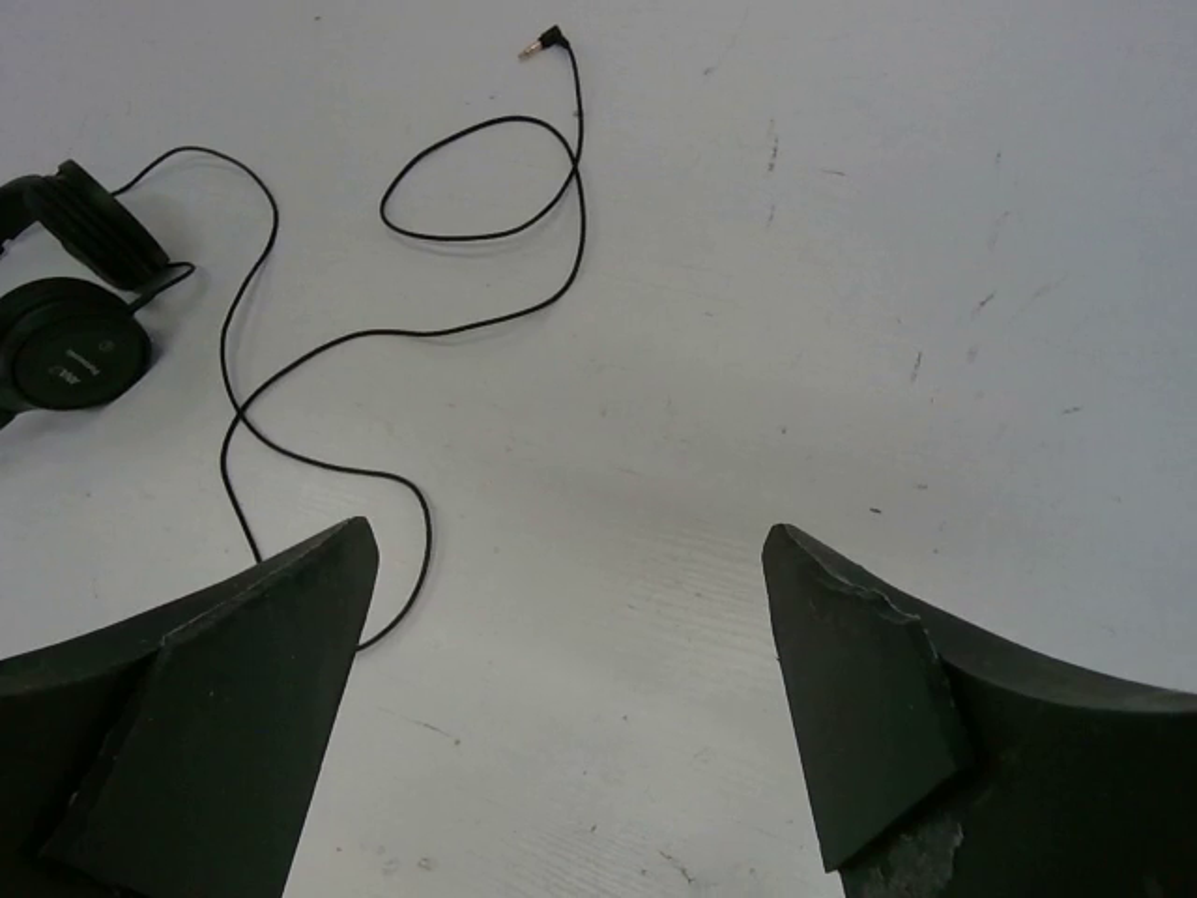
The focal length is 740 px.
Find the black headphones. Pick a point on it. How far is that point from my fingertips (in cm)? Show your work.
Where the fingertips would meet: pixel (567, 542), depth ≈ 14.9 cm
Black headphones: pixel (72, 337), depth ≈ 36.6 cm
Ahead = object depth - fingertip depth = 36.6 - 14.9 = 21.7 cm
Right of the fingertips ≈ -26.0 cm
Down from the fingertips ≈ -7.9 cm
Total distance = sqrt(ahead^2 + right^2 + down^2) = sqrt(21.7^2 + (-26.0)^2 + (-7.9)^2) = 34.8 cm
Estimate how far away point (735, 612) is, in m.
0.304
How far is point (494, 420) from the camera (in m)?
0.355
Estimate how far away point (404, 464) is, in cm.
35.6
